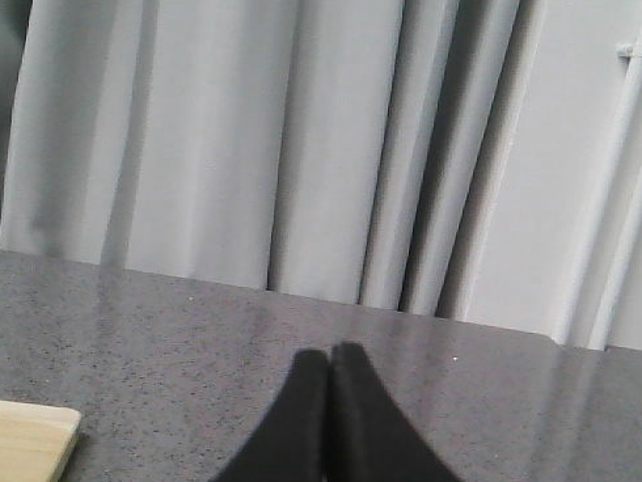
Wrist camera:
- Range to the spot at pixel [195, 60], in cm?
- 70.2cm.
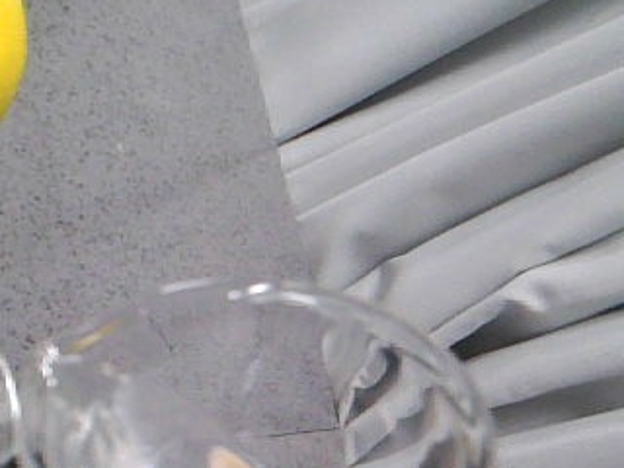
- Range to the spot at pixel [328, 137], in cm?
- 67.1cm.
